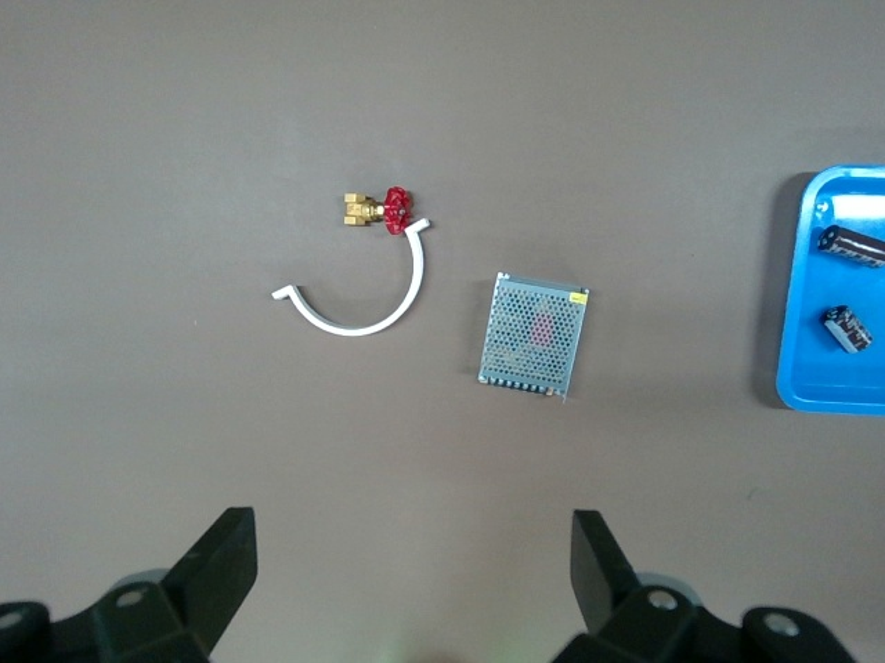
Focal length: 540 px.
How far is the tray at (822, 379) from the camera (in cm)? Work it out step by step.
Actual span ≈ 26.0 cm
Edges: (831, 169), (831, 412)
Apparent span = 412 - 169 = 243 px
Depth = focal length × actual span / apparent span = 540 × 26.0 / 243 = 57.8 cm
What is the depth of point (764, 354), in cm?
61.0
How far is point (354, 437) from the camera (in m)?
0.66
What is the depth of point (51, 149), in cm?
63.1
